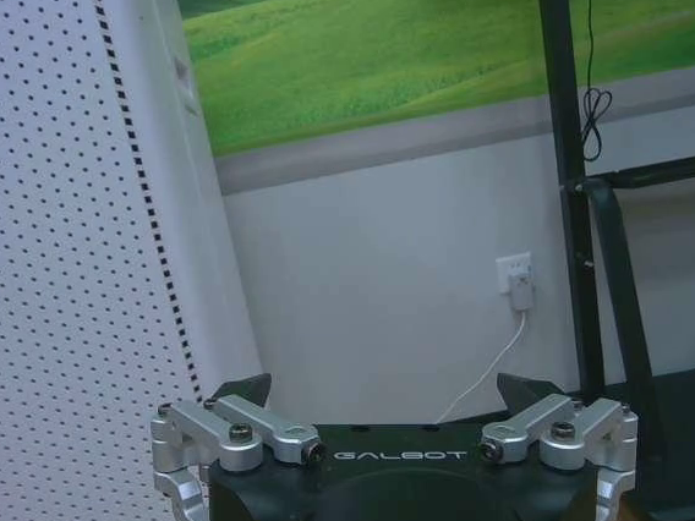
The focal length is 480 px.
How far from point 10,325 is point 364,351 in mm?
730

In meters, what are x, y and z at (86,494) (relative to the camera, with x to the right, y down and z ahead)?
(-0.308, 0.277, 0.565)

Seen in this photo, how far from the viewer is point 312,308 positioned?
110.0 cm

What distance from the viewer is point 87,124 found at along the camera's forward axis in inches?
20.07

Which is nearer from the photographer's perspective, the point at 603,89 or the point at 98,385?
the point at 98,385

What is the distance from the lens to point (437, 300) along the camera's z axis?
43.64 inches

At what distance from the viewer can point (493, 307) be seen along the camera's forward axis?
111.5cm

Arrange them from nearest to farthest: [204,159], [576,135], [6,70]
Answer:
1. [6,70]
2. [204,159]
3. [576,135]

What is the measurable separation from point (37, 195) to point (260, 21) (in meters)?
0.66

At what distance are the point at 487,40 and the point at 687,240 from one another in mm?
662

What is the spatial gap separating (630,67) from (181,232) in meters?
1.03

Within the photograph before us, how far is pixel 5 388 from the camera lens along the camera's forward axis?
1.777 feet

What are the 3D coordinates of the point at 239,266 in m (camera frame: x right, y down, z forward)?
(-0.238, 0.013, 1.074)

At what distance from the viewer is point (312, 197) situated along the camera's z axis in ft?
3.48

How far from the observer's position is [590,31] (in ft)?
3.38

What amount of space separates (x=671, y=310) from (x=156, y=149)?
1.19 meters

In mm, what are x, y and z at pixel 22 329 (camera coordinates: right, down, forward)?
(-357, 76, 534)

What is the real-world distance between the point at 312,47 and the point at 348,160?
245mm

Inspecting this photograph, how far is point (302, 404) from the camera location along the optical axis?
1.13 metres

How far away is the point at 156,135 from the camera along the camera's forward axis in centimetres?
53.6

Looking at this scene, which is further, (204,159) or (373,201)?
(373,201)

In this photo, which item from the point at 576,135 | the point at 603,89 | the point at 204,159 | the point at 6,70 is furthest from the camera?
the point at 603,89

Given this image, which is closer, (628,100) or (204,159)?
(204,159)
